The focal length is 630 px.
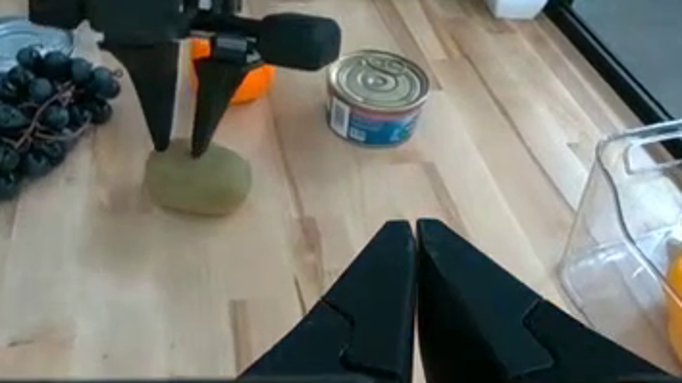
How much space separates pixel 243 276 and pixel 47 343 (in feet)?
0.383

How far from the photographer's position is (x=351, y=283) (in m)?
0.081

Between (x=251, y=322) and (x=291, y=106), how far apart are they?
0.218m

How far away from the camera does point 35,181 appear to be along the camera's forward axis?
447 mm

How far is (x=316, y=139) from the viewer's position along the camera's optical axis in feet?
1.689

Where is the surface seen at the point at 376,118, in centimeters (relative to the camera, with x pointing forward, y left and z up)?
(49.4, -2.9, 5.8)

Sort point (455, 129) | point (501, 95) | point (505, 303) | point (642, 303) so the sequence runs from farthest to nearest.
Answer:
point (501, 95), point (455, 129), point (642, 303), point (505, 303)

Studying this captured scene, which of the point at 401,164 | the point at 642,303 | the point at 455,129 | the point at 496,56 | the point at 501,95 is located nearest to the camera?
the point at 642,303

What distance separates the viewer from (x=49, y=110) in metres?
0.450

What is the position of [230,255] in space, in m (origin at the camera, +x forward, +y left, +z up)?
(0.421, 0.072, -0.041)

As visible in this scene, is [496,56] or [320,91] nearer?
[320,91]

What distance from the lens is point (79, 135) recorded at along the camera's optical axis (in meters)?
0.480

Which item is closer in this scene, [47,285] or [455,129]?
[47,285]

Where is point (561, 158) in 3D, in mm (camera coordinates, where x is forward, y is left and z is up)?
(536, -192, 29)

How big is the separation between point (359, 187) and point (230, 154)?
0.105 meters

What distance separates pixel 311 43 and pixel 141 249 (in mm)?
178

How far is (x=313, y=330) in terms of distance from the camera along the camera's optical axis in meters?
0.069

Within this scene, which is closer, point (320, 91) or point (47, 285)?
point (47, 285)

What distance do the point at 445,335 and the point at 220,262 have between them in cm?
34.6

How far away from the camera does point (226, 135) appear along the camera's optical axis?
506 mm

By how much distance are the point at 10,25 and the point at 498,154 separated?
0.424 meters

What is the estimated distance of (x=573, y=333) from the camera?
0.219ft

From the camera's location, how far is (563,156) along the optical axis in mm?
536
